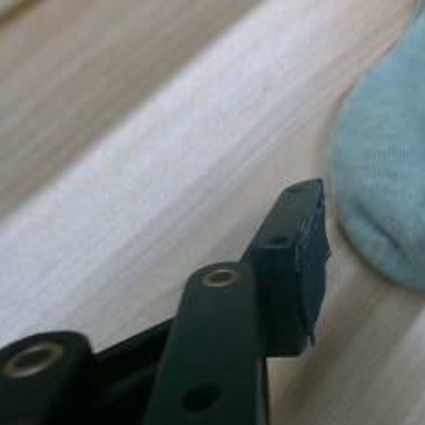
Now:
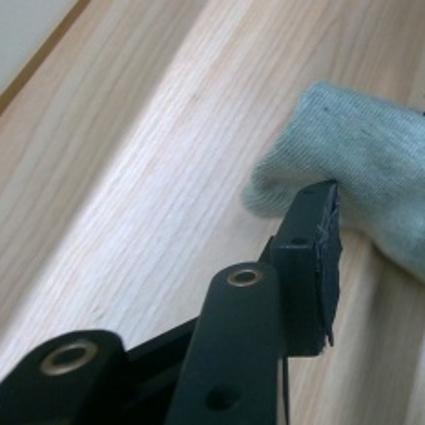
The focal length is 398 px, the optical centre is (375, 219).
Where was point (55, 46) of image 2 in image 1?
out of view
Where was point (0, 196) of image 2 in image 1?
out of view
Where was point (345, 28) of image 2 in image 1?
out of view
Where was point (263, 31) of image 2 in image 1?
out of view
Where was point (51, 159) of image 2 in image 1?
out of view
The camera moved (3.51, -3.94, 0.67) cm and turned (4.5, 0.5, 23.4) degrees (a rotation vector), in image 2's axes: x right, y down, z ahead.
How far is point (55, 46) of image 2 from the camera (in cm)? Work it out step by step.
Same point in image 1: out of view, so can't triangulate
Depth by eye ≈ 15.1 cm
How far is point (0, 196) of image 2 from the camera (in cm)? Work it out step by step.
Same point in image 1: out of view, so can't triangulate
Depth by eye ≈ 12.7 cm
